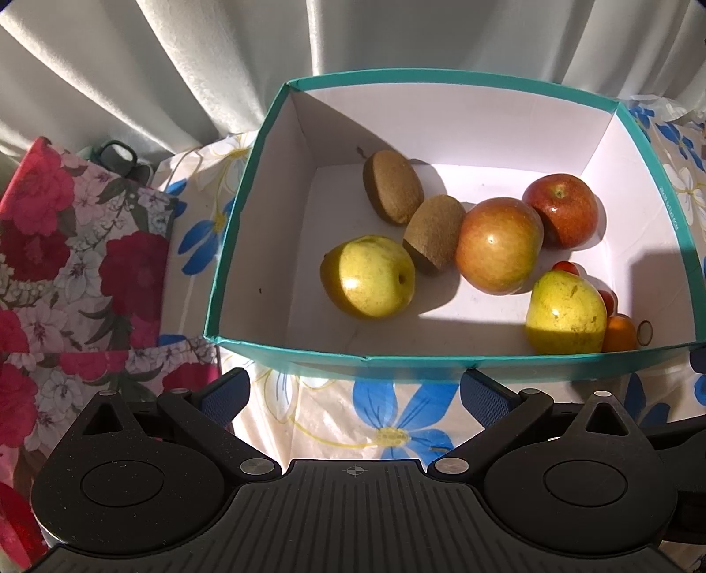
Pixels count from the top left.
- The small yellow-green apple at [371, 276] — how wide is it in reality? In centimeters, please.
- It's about 6.1 centimeters across.
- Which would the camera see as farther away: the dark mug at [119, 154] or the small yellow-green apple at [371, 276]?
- The dark mug is the farther one.
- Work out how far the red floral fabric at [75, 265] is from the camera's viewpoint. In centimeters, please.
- I'd say 21.7 centimeters.
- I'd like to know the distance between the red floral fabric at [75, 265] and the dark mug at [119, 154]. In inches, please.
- Approximately 8.6 inches.
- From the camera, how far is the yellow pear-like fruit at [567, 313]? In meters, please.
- The yellow pear-like fruit at [567, 313] sits about 0.178 meters away.
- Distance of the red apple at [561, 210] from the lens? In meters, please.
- The depth is 0.210 meters.
